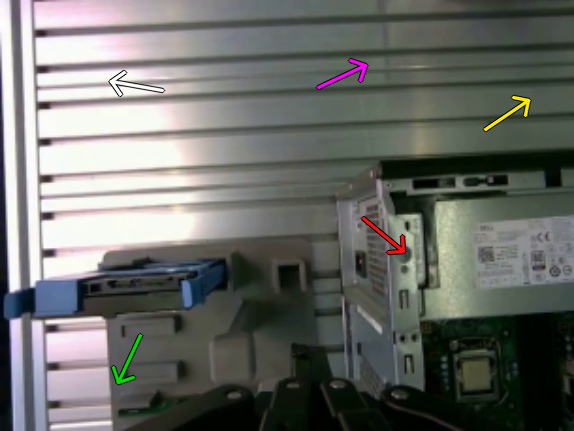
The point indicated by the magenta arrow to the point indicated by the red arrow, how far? Approximately 10.3 in.
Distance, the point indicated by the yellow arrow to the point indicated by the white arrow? Roughly 18.3 in in a straight line.
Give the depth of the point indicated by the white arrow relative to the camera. I'd say 15.1 in.
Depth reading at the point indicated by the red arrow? Around 8.3 in.
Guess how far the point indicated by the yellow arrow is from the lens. The point indicated by the yellow arrow sits about 15.6 in away.
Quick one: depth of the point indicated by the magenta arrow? 15.4 in.
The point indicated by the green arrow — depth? Close to 14.3 in.
